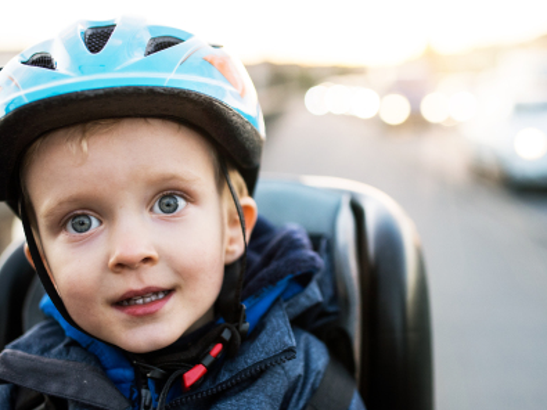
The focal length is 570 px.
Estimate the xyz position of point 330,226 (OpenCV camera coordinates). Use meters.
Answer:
(0.19, 0.07, 1.89)

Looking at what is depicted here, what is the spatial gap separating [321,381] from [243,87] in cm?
83

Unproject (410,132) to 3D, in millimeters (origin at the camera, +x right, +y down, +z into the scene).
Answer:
(4856, -2573, 19916)

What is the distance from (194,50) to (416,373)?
1.12 meters

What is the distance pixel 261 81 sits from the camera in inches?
991

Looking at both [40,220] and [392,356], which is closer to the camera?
[40,220]

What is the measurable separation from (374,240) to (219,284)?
1.86 feet

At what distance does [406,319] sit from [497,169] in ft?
28.6

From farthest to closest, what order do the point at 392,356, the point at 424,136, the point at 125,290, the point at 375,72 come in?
the point at 375,72 > the point at 424,136 > the point at 392,356 > the point at 125,290

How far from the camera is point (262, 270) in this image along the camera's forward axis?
165 centimetres

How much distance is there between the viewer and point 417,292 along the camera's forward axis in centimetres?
175

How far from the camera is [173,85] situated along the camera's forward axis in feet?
4.70

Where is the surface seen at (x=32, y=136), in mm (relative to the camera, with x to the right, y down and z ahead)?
(-580, -167, 1441)

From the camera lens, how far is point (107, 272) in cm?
135

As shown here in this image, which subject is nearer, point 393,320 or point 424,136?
point 393,320

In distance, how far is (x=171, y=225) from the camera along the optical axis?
1.39 m

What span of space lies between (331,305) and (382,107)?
20.8 m

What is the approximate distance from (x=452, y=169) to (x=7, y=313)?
10.8m

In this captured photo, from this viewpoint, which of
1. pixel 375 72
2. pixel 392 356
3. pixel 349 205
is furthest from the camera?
pixel 375 72

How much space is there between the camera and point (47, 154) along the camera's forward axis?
1.42m

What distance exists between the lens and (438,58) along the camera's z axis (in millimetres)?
59891

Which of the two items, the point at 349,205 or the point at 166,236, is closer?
the point at 166,236

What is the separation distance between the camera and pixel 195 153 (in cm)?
147
